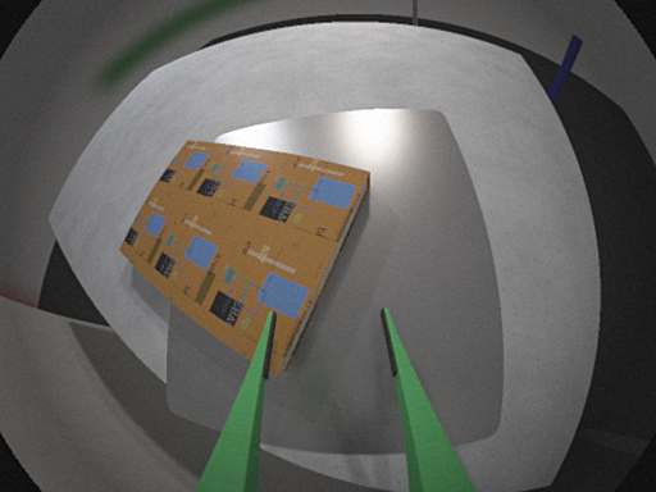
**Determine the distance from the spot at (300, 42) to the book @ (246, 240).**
0.450 m

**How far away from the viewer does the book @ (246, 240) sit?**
0.167 m

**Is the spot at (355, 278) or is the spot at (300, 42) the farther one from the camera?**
the spot at (300, 42)

